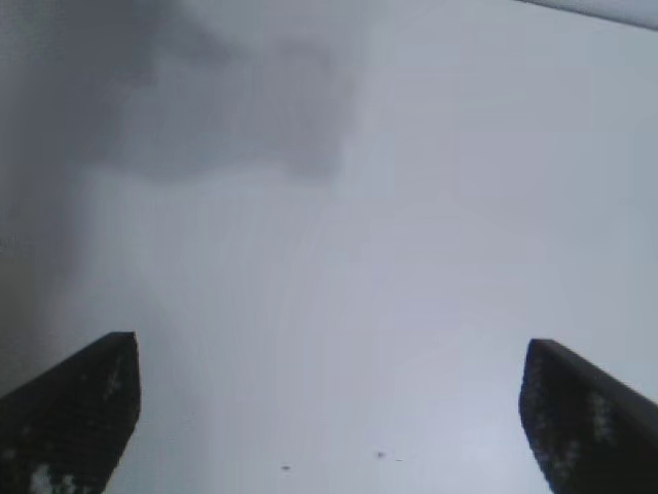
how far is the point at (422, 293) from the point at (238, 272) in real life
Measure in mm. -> roughly 93 mm
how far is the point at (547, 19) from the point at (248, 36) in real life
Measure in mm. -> roughly 145 mm
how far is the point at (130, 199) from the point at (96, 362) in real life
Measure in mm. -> roughly 175 mm
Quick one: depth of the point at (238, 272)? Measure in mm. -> That's 263 mm.
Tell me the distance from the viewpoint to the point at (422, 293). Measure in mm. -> The point at (422, 293) sits about 264 mm away.
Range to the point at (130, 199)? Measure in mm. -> Around 261 mm.
